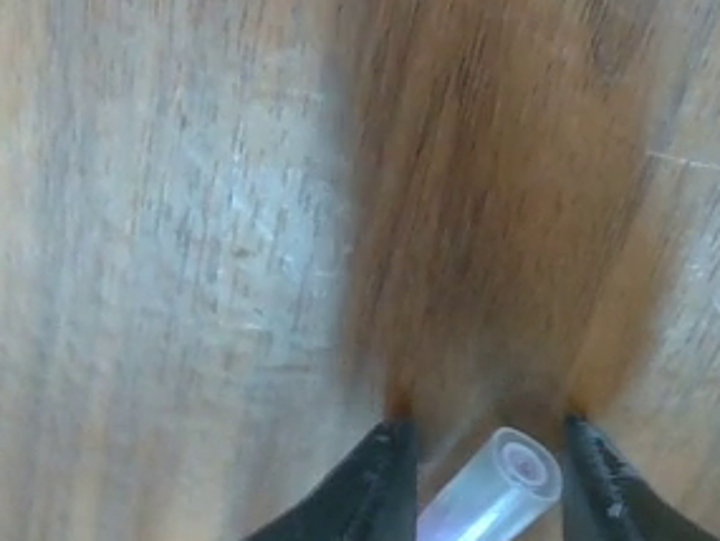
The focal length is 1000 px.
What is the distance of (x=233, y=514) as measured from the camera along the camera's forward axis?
6.40 inches

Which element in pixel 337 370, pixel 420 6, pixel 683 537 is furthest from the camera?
pixel 337 370

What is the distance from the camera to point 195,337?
14.5 centimetres

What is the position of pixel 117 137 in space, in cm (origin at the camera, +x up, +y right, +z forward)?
(1.6, -3.0, 13.0)

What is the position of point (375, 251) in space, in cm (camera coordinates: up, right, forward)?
(0.2, 0.2, 13.4)

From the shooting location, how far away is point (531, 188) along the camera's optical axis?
0.126 m

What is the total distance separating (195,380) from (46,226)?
0.098 feet

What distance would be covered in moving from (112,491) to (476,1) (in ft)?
0.319

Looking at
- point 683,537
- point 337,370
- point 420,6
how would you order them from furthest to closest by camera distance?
1. point 337,370
2. point 420,6
3. point 683,537

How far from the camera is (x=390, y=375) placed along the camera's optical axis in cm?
14.4

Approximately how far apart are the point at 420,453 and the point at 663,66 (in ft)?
0.225

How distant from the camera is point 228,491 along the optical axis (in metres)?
0.160

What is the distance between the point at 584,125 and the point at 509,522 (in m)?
0.061

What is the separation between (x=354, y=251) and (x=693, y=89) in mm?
48

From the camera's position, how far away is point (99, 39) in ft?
0.405

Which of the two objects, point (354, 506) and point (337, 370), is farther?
point (337, 370)

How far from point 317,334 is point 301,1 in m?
0.047

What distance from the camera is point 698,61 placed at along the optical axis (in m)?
0.114

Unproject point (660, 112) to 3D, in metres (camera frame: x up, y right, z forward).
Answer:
(0.019, 0.036, 0.118)

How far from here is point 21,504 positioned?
16.7cm

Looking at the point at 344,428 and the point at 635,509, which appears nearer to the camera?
the point at 635,509

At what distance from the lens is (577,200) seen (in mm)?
126

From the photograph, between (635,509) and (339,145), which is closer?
(635,509)
